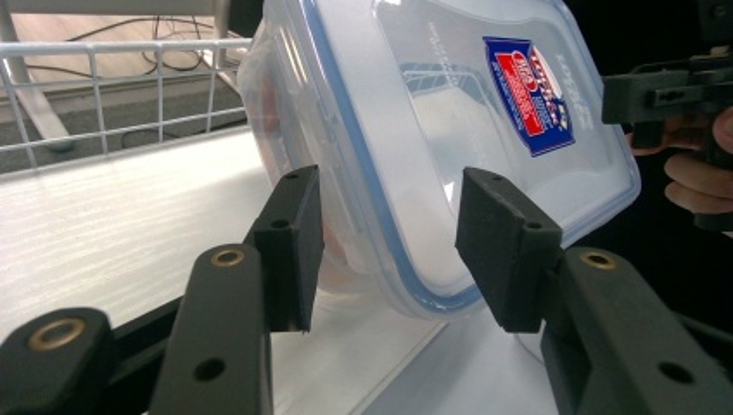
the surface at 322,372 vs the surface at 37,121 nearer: The surface at 322,372.
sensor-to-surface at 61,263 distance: 32.4 cm.
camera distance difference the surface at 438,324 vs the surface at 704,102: 20.9 cm.
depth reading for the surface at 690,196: 25.7 cm.
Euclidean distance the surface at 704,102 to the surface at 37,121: 161.0 cm.
